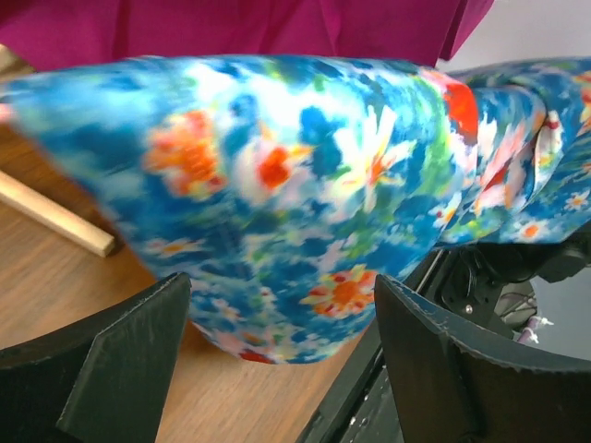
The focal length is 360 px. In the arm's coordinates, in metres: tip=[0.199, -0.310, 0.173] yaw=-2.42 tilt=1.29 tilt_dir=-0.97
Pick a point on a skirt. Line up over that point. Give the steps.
Skirt: at (305, 176)
Going straight down, the gripper lands at: (268, 292)
Error right in the image ≈ -0.010 m, ignoring height (the point only appears right of the landing spot because of the viewpoint)
Error up in the image ≈ 0.023 m
Image right, in the arm's axes = (cos(yaw), sin(yaw)) = (cos(-2.42), sin(-2.42)) = (-0.751, -0.661)
Image up, in the arm's axes = (-sin(yaw), cos(yaw)) = (0.661, -0.751)
Move = error right · image right + error up · image up = -0.010 · (-0.751, -0.661) + 0.023 · (0.661, -0.751) = (0.023, -0.011) m
Target = tip + move = (0.199, -0.310) + (0.023, -0.011) = (0.222, -0.321) m
Distance to move = √(0.023² + (-0.011)²) = 0.025 m
Lined up to begin with (within 0.02 m)? 0.025 ≥ 0.02, so no
